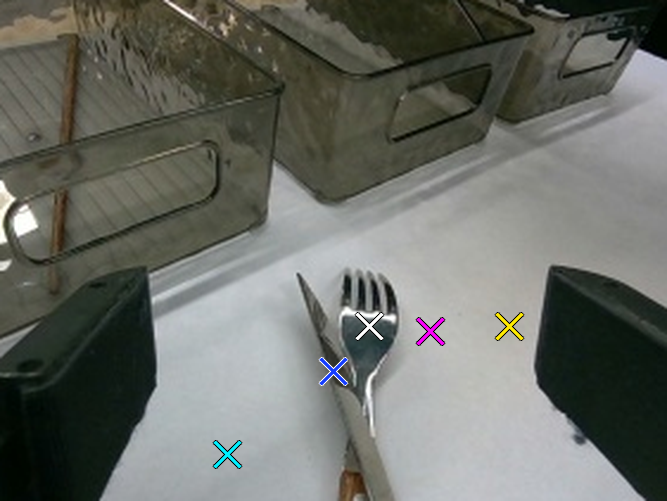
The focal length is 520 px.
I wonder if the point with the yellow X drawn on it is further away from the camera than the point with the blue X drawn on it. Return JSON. {"result": true}
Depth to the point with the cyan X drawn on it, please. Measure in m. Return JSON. {"result_m": 0.179}
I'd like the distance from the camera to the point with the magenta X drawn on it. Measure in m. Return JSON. {"result_m": 0.235}
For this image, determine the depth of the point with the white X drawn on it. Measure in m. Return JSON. {"result_m": 0.213}
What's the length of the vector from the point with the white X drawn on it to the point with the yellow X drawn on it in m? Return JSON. {"result_m": 0.075}
